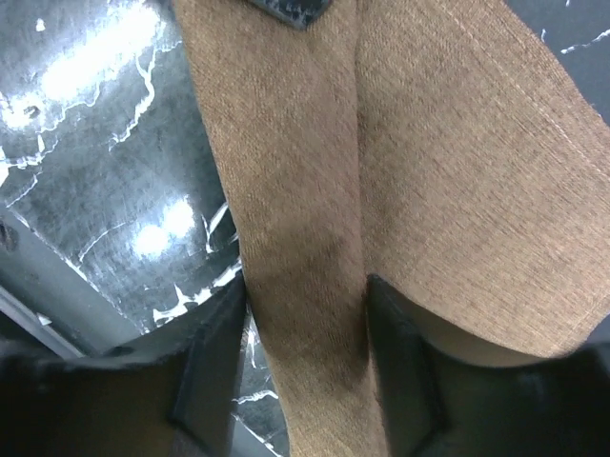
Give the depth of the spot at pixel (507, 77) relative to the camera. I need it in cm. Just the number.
13.6
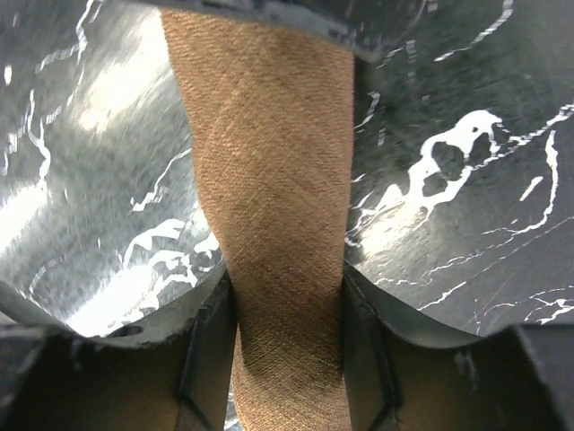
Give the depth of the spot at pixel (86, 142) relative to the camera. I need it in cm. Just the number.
13.2
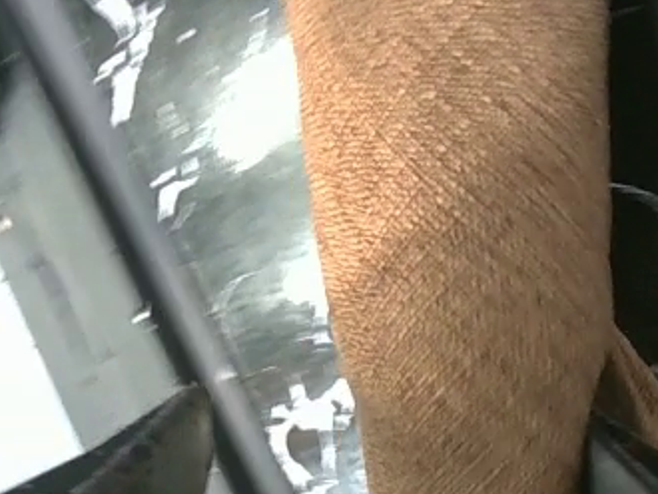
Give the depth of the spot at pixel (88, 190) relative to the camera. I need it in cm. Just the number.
28.7
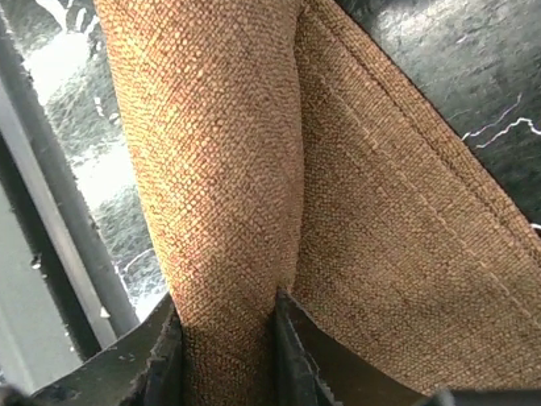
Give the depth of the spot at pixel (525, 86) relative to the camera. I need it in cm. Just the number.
11.1
